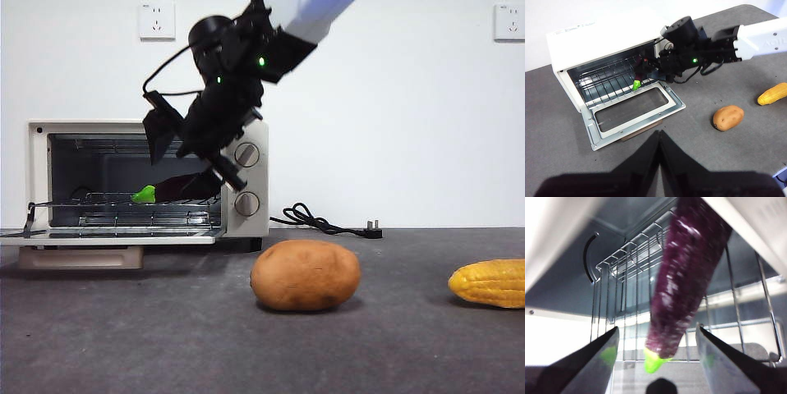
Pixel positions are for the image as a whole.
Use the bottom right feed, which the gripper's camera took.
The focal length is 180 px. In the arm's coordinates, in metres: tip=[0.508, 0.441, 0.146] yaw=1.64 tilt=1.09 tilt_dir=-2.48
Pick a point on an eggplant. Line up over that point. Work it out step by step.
Eggplant: at (687, 275)
Going straight down, the gripper lands at: (668, 333)
Gap right in the picture ≈ 0.028 m
Gap up in the picture ≈ 0.034 m
Picture right, in the arm's axes = (cos(yaw), sin(yaw)) = (cos(1.64), sin(1.64)) = (-0.069, 0.998)
Picture up, in the arm's axes = (-sin(yaw), cos(yaw)) = (-0.998, -0.069)
Move = gap right × picture right + gap up × picture up = 0.028 × (-0.069, 0.998) + 0.034 × (-0.998, -0.069) = (-0.036, 0.026) m
New position = tip + move = (0.508, 0.441) + (-0.036, 0.026) = (0.472, 0.467) m
Distance to move = √((-0.036)² + 0.026²) = 0.044 m
Lined up before moving (within 0.02 m)? 0.044 ≥ 0.02, so no
